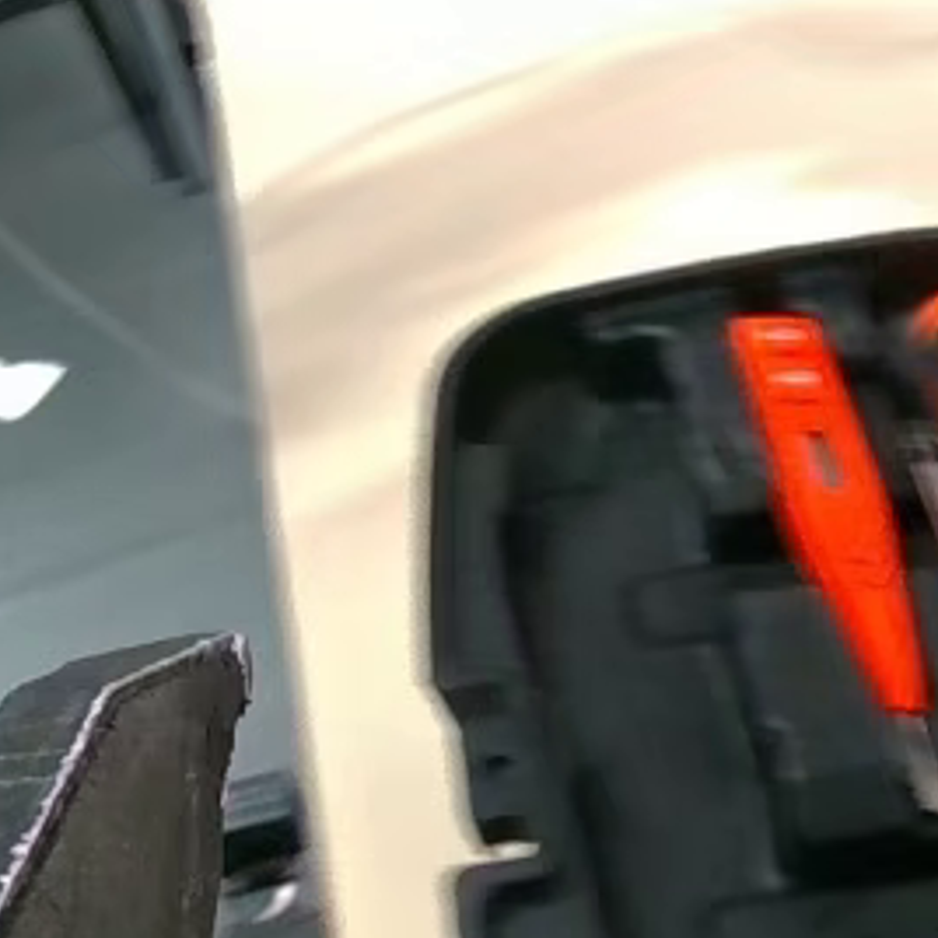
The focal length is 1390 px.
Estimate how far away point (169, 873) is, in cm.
8.3
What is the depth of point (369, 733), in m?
0.261
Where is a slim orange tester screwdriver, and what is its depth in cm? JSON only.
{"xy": [827, 498], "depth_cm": 25.8}
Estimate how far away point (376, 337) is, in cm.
33.9
